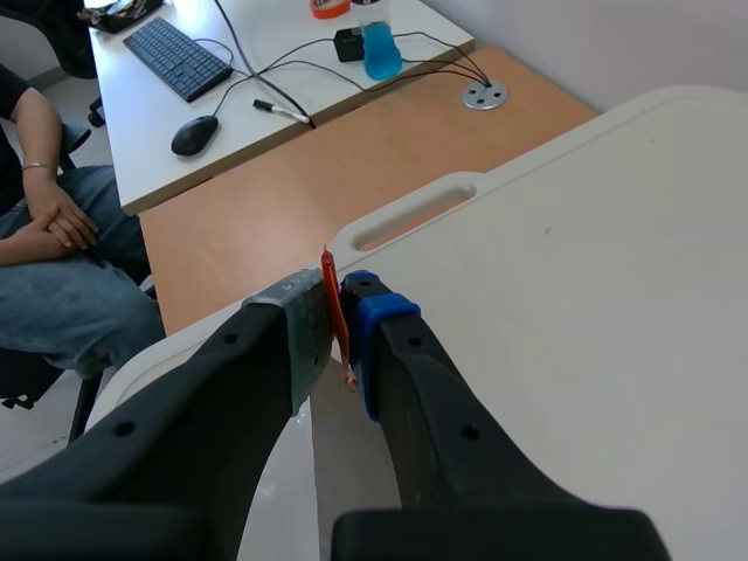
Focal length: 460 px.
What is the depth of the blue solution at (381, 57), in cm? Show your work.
Actual size: about 9.1 cm
Endpoints: (371, 25), (388, 78)
Apparent size = sqrt((388 - 371)^2 + (78 - 25)^2) = 56 px
Depth = focal length * actual size / apparent size = 460 * 9.1 / 56 = 74.8 cm
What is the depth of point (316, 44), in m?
0.930
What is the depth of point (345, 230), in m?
0.359
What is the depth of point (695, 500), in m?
0.213
